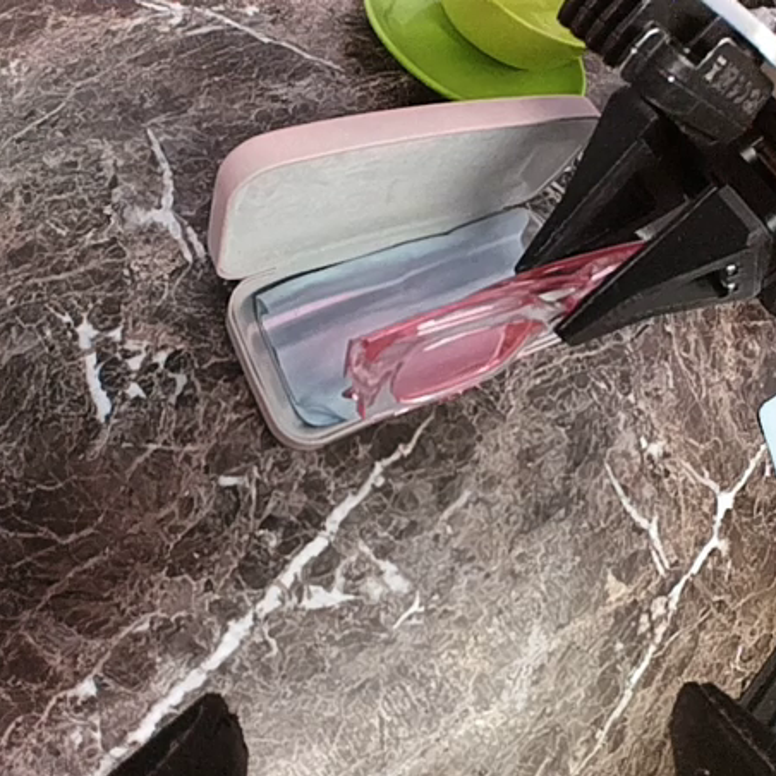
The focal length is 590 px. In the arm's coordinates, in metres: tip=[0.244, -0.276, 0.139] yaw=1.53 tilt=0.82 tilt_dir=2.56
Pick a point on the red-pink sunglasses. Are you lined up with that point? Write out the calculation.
Red-pink sunglasses: pixel (445, 352)
Where the gripper would land, going straight down: (292, 642)
Error right in the image ≈ 0.034 m
Error up in the image ≈ 0.097 m
Image right, in the arm's axes = (cos(yaw), sin(yaw)) = (cos(1.53), sin(1.53)) = (0.041, 0.999)
Image up, in the arm's axes = (-sin(yaw), cos(yaw)) = (-0.999, 0.041)
Move = error right × image right + error up × image up = 0.034 × (0.041, 0.999) + 0.097 × (-0.999, 0.041) = (-0.096, 0.038) m
Target = tip + move = (0.244, -0.276) + (-0.096, 0.038) = (0.148, -0.238) m
Length of the move = √((-0.096)² + 0.038²) = 0.103 m
Lined up (within 0.02 m)? 0.103 ≥ 0.02, so no
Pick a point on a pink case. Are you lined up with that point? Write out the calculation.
Pink case: pixel (376, 172)
Where the gripper would land, going straight down: (292, 642)
Error right in the image ≈ 0.005 m
Error up in the image ≈ 0.155 m
Image right, in the arm's axes = (cos(yaw), sin(yaw)) = (cos(1.53), sin(1.53)) = (0.041, 0.999)
Image up, in the arm's axes = (-sin(yaw), cos(yaw)) = (-0.999, 0.041)
Move = error right × image right + error up × image up = 0.005 × (0.041, 0.999) + 0.155 × (-0.999, 0.041) = (-0.155, 0.011) m
Target = tip + move = (0.244, -0.276) + (-0.155, 0.011) = (0.089, -0.265) m
Length of the move = √((-0.155)² + 0.011²) = 0.155 m
Lined up (within 0.02 m)? 0.155 ≥ 0.02, so no
